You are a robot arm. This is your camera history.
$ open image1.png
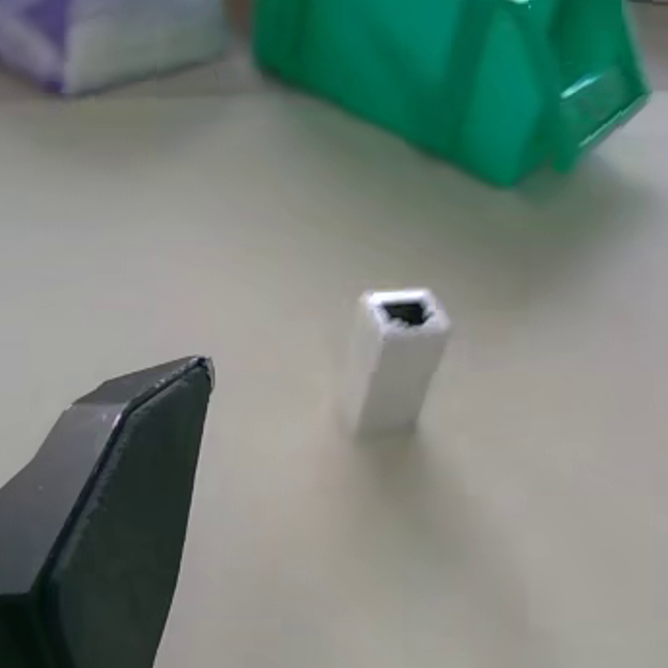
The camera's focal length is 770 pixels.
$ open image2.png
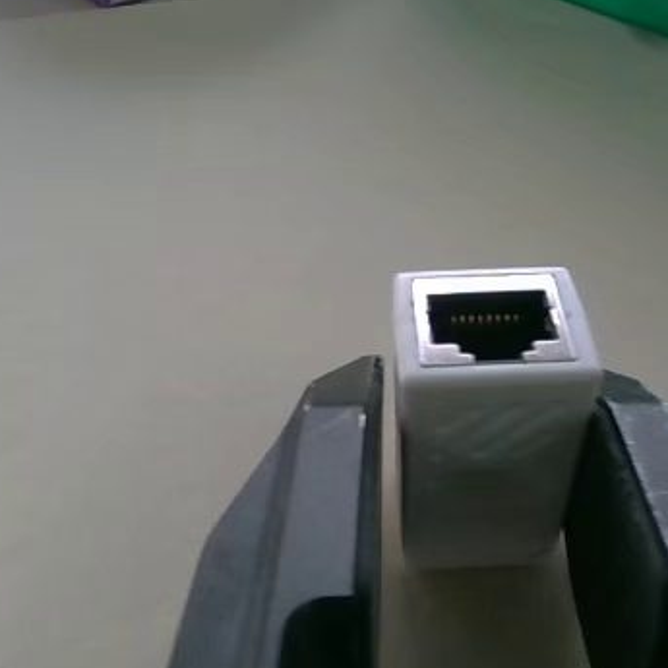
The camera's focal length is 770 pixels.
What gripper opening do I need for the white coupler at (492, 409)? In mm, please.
19mm.
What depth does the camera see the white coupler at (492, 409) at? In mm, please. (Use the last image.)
76mm.
